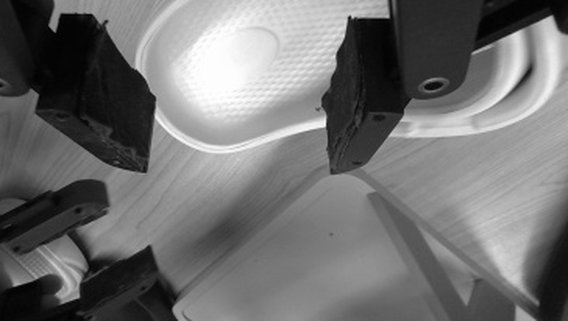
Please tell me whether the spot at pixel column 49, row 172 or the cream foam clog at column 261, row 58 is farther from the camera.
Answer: The spot at pixel column 49, row 172.
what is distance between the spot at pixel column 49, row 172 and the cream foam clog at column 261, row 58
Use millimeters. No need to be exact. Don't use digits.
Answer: Two hundred sixteen millimetres.
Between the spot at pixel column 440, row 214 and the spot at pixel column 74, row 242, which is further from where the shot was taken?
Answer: The spot at pixel column 74, row 242.
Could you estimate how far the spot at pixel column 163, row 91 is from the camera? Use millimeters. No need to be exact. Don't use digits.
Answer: One hundred sixty-two millimetres.
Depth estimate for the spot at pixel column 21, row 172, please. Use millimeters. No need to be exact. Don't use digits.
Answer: Two hundred seventy-one millimetres.
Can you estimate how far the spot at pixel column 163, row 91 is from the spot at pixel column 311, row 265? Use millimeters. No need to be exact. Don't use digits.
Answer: One hundred seventy-eight millimetres.
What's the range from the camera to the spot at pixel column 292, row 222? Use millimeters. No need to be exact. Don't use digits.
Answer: Two hundred forty-eight millimetres.
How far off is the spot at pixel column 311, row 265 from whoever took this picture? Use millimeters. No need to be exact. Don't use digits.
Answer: Two hundred sixty-nine millimetres.
